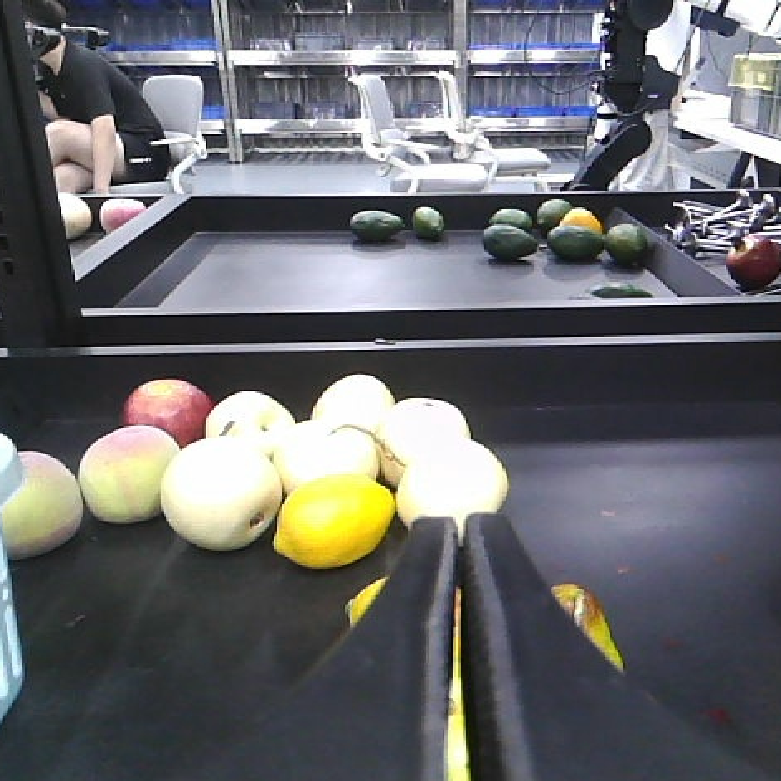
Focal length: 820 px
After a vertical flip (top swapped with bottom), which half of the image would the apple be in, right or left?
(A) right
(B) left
(B)
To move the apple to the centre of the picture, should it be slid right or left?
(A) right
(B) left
(A)
